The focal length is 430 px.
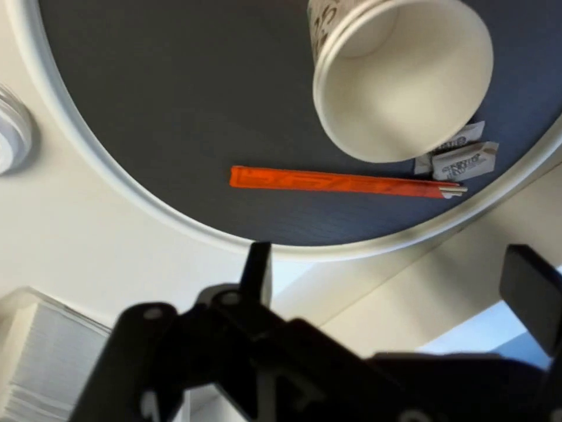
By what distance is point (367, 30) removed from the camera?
12.02 inches

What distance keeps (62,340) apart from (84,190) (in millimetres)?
201

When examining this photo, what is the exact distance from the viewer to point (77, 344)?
0.515 metres

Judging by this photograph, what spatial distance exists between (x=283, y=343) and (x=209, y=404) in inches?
28.09

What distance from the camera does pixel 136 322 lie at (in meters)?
0.105

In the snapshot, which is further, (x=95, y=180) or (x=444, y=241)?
(x=444, y=241)

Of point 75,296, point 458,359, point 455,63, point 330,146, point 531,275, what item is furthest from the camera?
point 75,296

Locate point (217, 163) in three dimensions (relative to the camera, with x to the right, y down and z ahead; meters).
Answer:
(-0.055, -0.041, 0.377)

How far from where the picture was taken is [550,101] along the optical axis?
1.225 feet

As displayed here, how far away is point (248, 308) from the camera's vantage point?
0.112m

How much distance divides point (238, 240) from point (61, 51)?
22.3 centimetres

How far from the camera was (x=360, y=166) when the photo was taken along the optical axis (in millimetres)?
397

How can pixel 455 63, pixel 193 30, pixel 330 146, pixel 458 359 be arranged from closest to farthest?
pixel 458 359 < pixel 455 63 < pixel 193 30 < pixel 330 146

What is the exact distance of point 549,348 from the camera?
127mm

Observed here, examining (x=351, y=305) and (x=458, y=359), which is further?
(x=351, y=305)

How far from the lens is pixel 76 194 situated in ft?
1.335

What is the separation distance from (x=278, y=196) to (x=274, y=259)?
82mm

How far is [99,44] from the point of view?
11.88 inches

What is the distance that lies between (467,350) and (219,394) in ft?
1.351

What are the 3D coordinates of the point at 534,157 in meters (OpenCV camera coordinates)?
(0.245, -0.051, 0.403)

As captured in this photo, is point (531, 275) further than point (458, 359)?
Yes

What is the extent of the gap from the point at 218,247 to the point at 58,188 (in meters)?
0.153

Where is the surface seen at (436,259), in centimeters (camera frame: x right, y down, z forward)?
(19.0, 5.9, 51.5)
